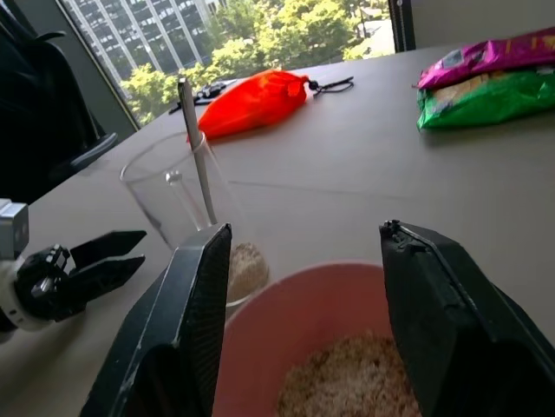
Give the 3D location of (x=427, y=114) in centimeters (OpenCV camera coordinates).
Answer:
(15.8, -10.0, 34.9)

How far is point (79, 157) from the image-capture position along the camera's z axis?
0.90m

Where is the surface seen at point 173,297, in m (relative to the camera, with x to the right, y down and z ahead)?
(-0.018, 0.016, 0.063)

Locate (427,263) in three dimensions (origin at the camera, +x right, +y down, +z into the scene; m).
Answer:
(0.032, 0.011, 0.070)

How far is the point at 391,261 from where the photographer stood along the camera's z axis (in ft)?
0.29

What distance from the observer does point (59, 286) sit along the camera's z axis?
27.6 cm

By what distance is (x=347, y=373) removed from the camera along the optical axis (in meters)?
0.18

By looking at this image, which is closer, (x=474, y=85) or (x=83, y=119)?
(x=474, y=85)

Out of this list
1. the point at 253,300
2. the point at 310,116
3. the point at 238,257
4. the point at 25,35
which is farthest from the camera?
the point at 25,35

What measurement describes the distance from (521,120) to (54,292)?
17.97 inches

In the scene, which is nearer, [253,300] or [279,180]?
[253,300]

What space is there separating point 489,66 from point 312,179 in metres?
0.21

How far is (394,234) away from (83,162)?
0.97 m

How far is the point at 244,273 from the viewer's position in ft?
0.86

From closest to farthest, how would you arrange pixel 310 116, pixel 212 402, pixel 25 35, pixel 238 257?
pixel 212 402 < pixel 238 257 < pixel 310 116 < pixel 25 35

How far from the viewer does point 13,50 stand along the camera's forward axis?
2.776 feet

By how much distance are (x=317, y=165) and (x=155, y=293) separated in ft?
1.10

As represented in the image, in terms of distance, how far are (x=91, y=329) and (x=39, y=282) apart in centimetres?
6.5

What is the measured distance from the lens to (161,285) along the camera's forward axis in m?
0.07

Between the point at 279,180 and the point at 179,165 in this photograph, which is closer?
the point at 179,165

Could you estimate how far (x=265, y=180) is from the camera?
404mm

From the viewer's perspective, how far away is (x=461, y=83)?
346mm

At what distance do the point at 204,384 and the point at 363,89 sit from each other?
0.54 meters
